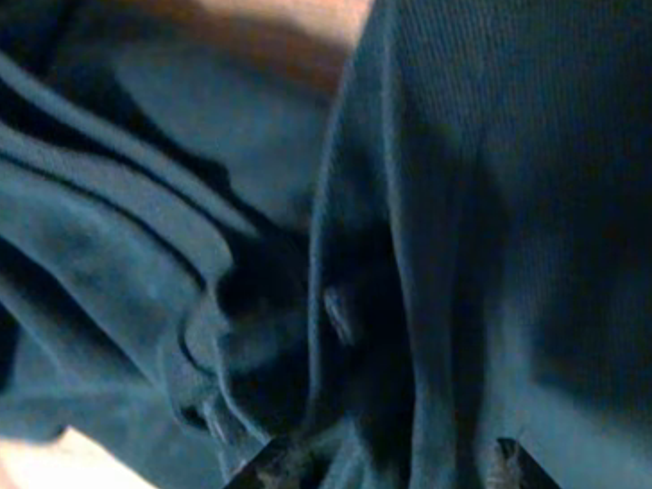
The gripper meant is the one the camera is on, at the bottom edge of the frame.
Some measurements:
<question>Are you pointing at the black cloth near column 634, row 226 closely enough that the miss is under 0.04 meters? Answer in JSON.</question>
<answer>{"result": false}</answer>
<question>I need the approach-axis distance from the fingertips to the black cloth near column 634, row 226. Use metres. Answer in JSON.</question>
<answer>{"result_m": 0.045}</answer>
